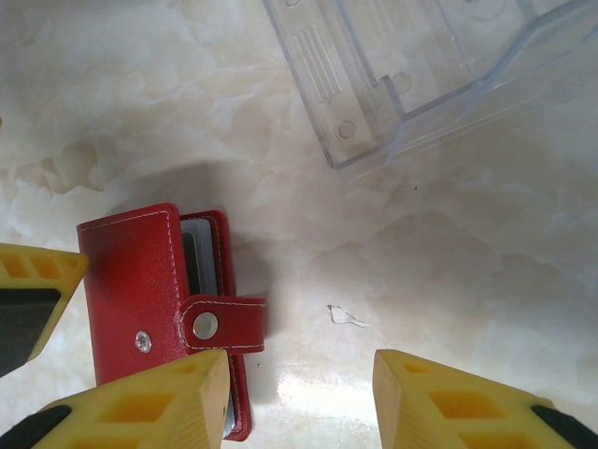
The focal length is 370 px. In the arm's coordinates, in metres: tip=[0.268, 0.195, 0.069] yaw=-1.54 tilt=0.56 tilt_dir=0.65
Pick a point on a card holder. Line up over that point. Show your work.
Card holder: at (141, 291)
Spot straight below the gripper: (350, 314)
Gap right in the picture ≈ -0.075 m
Gap up in the picture ≈ 0.010 m
Picture right, in the arm's axes = (cos(yaw), sin(yaw)) = (cos(-1.54), sin(-1.54)) = (0.031, -1.000)
Picture up, in the arm's axes = (-sin(yaw), cos(yaw)) = (1.000, 0.031)
Move = gap right × picture right + gap up × picture up = -0.075 × (0.031, -1.000) + 0.010 × (1.000, 0.031) = (0.008, 0.075) m
Target = tip + move = (0.268, 0.195) + (0.008, 0.075) = (0.276, 0.270) m
Length of the move = √(0.008² + 0.075²) = 0.075 m
Already lined up (within 0.02 m)? 0.075 ≥ 0.02, so no
